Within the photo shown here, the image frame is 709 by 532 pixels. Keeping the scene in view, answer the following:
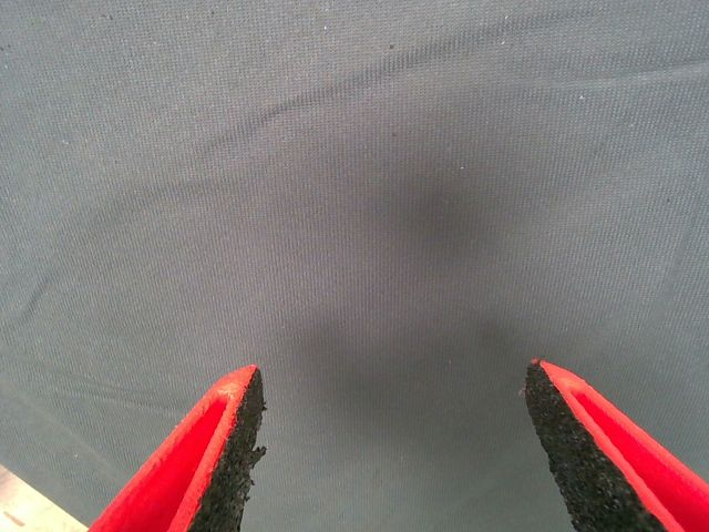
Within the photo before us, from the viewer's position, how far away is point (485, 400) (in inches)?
6.47

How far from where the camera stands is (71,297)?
0.158 metres

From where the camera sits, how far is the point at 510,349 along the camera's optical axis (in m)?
0.154

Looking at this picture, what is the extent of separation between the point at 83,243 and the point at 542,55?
0.158 metres

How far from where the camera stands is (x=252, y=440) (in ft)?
0.289

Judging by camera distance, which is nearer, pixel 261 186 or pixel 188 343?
pixel 261 186

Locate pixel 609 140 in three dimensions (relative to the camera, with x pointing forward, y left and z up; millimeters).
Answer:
(123, -74, 39)

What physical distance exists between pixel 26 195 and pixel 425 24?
0.458 feet

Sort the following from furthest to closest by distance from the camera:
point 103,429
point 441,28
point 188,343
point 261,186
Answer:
1. point 103,429
2. point 188,343
3. point 261,186
4. point 441,28

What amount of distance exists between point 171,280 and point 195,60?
0.074 metres

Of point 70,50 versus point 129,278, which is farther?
point 129,278

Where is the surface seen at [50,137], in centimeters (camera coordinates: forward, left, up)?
(13.4, 9.7, 4.3)

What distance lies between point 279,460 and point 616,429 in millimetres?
146

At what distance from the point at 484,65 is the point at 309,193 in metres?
0.063

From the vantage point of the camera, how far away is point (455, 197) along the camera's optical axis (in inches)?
5.25

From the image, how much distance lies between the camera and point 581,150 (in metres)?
0.125

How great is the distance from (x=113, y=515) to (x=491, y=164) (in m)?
0.122

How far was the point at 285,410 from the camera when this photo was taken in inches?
6.83

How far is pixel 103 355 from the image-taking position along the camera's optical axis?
16.8 centimetres

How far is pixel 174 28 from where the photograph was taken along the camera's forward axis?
119 mm

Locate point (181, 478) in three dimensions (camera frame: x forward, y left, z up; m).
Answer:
(0.070, 0.029, -0.034)

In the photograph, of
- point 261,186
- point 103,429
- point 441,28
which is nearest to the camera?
point 441,28

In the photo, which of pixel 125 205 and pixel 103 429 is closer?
pixel 125 205
